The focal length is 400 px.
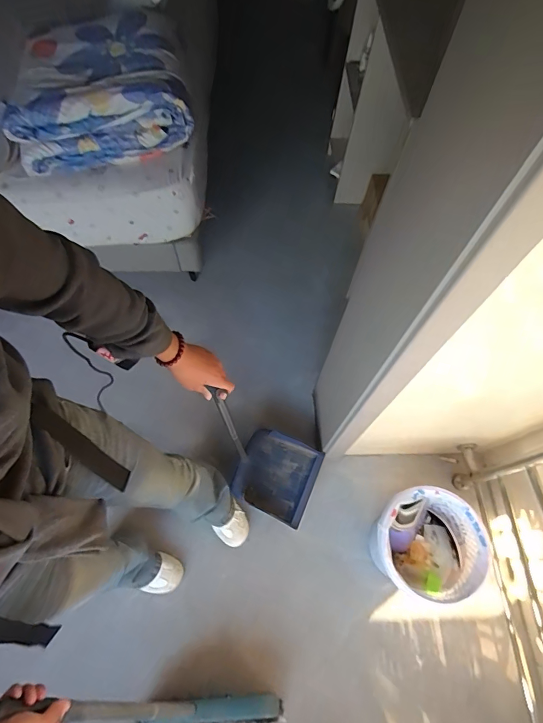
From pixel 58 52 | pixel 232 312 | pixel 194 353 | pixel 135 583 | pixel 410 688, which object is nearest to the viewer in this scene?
pixel 194 353

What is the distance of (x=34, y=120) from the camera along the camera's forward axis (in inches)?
43.51

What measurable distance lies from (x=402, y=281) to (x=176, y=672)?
4.532 feet

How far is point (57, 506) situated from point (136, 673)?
908mm

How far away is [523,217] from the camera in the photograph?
1.329 ft

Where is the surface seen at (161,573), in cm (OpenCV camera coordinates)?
(-30.4, 58.5, 111.7)

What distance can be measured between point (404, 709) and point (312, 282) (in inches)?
79.50

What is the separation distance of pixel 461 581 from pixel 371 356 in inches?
27.39

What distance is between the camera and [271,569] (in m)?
1.214

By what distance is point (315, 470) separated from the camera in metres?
1.251

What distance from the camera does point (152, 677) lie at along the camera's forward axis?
103.3cm

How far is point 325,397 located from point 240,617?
72.7 centimetres

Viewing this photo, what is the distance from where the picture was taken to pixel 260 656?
1.120 metres

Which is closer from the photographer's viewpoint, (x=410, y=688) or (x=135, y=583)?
(x=135, y=583)

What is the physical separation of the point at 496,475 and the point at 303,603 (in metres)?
0.664

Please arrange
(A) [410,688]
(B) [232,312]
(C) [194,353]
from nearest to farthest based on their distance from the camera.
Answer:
(C) [194,353], (B) [232,312], (A) [410,688]

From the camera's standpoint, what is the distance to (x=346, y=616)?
1.199 meters

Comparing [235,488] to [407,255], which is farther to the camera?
[407,255]

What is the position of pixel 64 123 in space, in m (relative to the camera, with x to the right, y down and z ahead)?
(-0.572, -0.656, 1.110)

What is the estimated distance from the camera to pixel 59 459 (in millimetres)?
421

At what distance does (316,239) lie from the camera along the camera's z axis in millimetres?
1740

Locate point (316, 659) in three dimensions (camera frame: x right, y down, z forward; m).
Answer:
(0.127, 0.840, 1.141)

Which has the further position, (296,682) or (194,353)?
(296,682)
